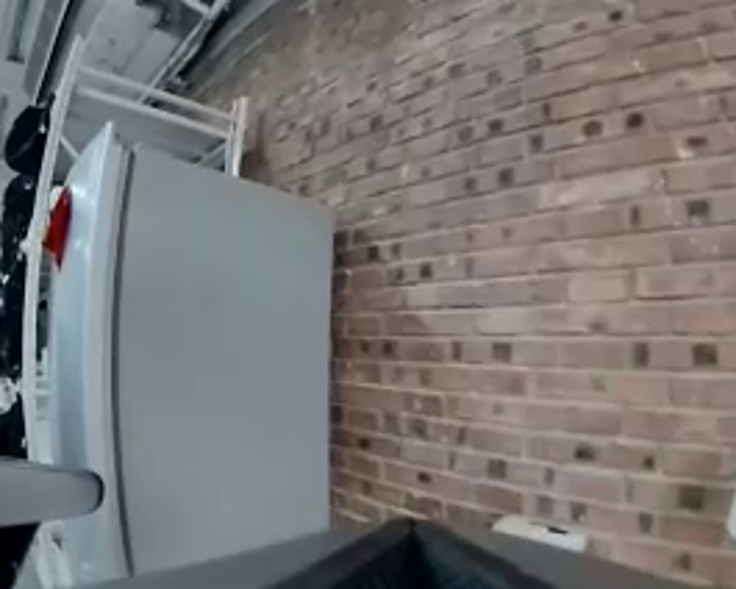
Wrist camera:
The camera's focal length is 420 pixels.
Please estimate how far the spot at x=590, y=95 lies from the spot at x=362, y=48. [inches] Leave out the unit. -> 29
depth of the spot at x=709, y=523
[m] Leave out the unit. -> 0.49
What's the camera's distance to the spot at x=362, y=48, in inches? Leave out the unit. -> 46
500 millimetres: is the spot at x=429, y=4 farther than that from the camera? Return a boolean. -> True
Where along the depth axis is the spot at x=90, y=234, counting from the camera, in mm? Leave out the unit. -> 658
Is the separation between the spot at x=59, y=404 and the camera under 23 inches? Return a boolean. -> False
